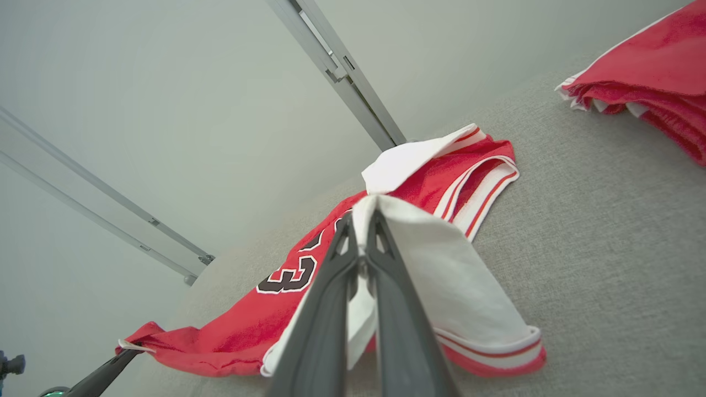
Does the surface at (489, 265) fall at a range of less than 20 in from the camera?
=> yes
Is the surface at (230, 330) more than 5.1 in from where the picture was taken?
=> yes
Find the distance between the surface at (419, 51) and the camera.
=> 23.1 in
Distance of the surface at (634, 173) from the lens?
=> 7.1 in
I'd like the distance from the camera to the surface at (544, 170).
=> 9.0 in
